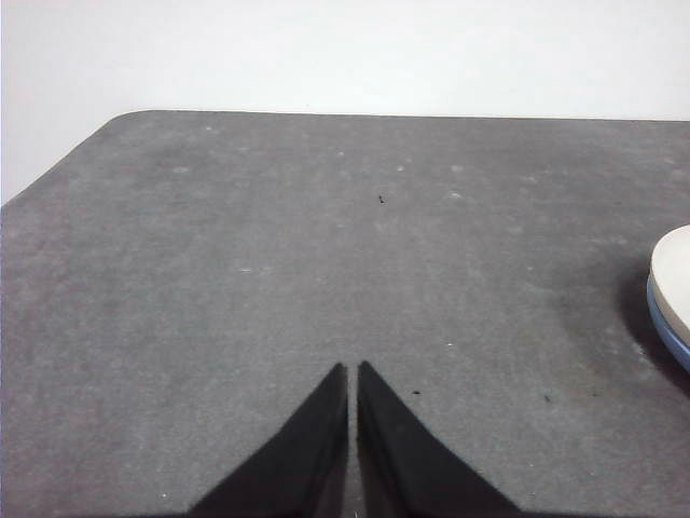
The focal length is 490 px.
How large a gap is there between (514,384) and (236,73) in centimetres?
55.6

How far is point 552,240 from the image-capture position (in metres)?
0.421

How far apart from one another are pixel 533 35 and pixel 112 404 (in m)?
0.657

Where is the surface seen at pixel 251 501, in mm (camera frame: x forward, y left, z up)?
(69, 14, -34)

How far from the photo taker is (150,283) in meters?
0.350

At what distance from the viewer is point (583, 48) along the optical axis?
66.9 cm

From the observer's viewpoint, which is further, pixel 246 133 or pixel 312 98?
pixel 312 98

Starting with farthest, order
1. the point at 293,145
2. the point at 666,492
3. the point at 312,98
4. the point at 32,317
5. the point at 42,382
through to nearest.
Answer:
1. the point at 312,98
2. the point at 293,145
3. the point at 32,317
4. the point at 42,382
5. the point at 666,492

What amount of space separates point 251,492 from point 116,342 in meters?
0.261

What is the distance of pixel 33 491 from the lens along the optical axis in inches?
8.52

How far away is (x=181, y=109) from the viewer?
681mm

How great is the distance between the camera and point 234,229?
1.375 feet

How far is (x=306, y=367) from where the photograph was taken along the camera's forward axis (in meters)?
0.287

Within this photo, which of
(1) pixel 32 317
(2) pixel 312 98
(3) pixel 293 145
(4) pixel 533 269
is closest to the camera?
(1) pixel 32 317

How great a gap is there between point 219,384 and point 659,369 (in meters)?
0.258

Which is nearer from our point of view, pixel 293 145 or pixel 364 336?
pixel 364 336

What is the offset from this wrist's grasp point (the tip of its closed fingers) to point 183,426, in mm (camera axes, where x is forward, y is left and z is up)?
(126, 87, -55)

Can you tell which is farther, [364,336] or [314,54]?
[314,54]

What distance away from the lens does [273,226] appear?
1.395 feet

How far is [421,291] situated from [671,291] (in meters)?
0.158

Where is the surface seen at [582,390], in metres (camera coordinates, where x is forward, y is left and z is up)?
(0.278, -0.130, -0.074)

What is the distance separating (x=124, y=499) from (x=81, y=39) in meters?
0.615

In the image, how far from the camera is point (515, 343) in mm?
310

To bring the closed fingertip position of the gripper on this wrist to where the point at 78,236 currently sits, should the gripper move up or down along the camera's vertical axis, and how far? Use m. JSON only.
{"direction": "up", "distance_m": 0.048}

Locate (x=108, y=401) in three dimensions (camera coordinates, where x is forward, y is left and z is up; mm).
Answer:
(261, 129, -75)

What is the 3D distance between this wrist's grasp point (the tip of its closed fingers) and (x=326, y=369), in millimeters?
167

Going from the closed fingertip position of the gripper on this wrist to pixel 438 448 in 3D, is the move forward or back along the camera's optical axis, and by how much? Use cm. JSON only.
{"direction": "back", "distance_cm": 4.1}
